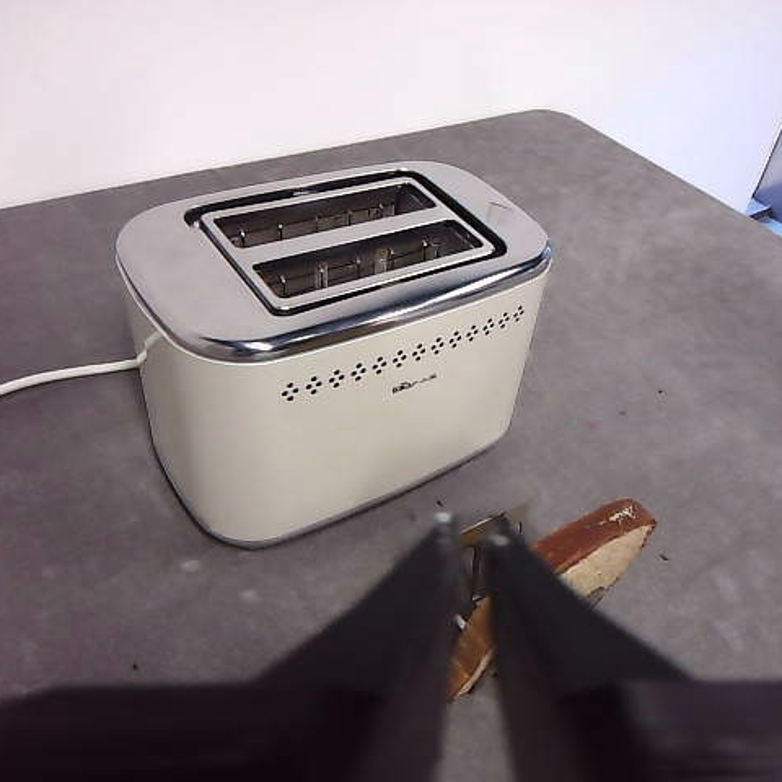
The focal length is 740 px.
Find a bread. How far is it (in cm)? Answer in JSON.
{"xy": [590, 543], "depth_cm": 37.2}
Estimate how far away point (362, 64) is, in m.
0.897
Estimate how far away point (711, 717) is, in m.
0.054
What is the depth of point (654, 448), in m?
0.614
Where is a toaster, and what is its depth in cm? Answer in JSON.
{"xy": [338, 349], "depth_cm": 38.8}
